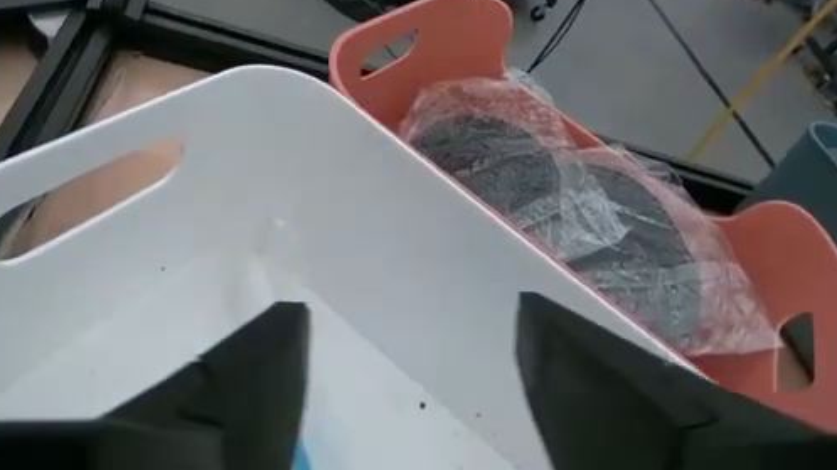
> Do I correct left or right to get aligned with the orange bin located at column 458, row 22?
Right
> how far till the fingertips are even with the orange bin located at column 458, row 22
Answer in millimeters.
Approximately 178 mm
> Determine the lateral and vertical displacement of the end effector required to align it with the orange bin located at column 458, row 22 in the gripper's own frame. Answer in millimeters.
Right 36 mm and up 53 mm
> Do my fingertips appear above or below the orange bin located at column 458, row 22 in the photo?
Below
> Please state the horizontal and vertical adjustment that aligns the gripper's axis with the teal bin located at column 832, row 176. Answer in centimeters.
Right 23.9 cm and down 2.2 cm
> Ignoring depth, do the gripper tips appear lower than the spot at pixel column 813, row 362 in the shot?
No
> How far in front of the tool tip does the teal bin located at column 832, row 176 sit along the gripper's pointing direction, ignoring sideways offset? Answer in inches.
Approximately 7.1 in
